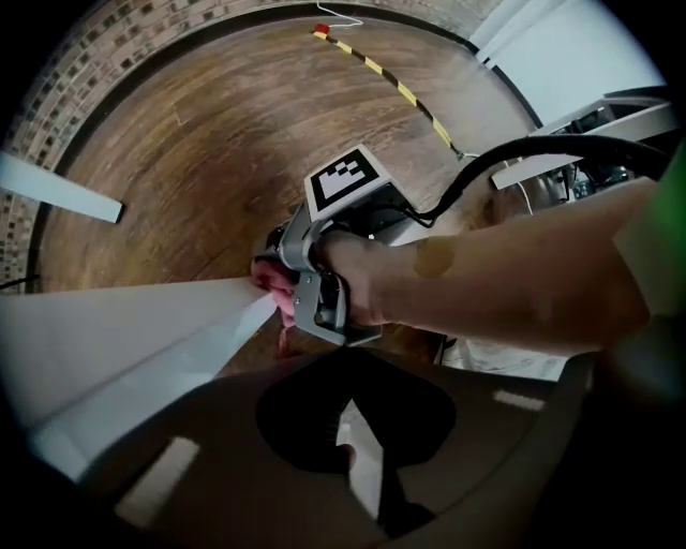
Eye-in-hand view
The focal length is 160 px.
What is the depth value of the point at (210, 179)?
Depth: 25.0 centimetres.

quick check: the floor at (213, 161) or the red cloth at (268, 282) closer to cam?
The red cloth is closest.

I need to know which of the point at (442, 189) and the point at (299, 224) is farther from the camera.
The point at (442, 189) is the farther one.

Check which of the point at (314, 121) and the point at (282, 241) is farther from the camera.
That's the point at (314, 121).

